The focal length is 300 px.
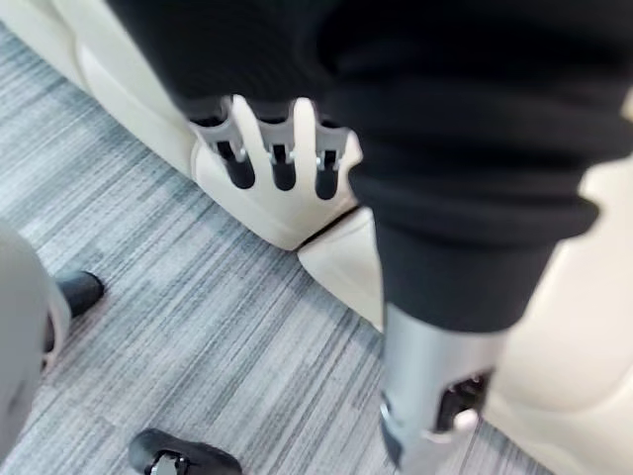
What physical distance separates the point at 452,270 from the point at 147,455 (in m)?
0.598

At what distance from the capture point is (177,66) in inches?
2.40

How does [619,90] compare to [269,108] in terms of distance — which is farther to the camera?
[269,108]

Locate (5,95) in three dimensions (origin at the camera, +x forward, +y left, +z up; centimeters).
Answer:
(50.3, 55.0, 26.2)

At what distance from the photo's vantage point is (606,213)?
1.003 ft

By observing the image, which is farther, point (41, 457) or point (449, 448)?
point (41, 457)

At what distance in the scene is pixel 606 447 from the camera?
34.7 cm

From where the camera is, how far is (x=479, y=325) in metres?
0.062

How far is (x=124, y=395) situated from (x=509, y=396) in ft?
1.850

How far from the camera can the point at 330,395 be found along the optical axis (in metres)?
0.572

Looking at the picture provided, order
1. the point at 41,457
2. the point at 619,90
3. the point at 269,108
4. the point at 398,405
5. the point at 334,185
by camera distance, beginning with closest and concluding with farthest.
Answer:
the point at 619,90 → the point at 398,405 → the point at 269,108 → the point at 334,185 → the point at 41,457

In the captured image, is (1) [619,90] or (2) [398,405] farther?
(2) [398,405]

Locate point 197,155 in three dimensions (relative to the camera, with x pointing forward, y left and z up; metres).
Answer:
(0.403, 0.171, 0.123)

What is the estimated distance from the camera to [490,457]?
671mm

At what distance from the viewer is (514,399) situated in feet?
1.214

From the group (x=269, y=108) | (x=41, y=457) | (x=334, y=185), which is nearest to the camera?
(x=269, y=108)

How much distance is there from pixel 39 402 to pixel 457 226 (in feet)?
2.115

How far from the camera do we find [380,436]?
1.939ft

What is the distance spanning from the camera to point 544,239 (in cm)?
4.4

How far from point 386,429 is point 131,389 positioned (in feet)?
1.786

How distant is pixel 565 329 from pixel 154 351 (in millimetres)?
565

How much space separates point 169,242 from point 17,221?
0.742 ft

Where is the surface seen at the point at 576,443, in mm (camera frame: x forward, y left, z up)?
(375, -322, -251)
